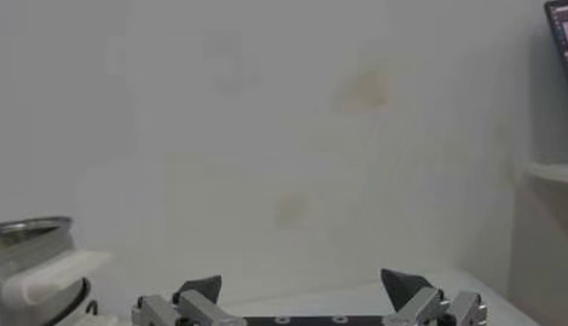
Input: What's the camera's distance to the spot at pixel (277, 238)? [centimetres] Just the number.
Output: 66.2
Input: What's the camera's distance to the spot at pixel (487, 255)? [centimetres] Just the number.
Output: 68.9
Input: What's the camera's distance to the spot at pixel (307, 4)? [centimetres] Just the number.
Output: 64.4
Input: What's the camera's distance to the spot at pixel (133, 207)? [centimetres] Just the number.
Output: 64.7
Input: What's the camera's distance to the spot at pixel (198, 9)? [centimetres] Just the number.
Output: 63.3
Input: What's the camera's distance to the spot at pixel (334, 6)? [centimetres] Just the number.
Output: 64.7
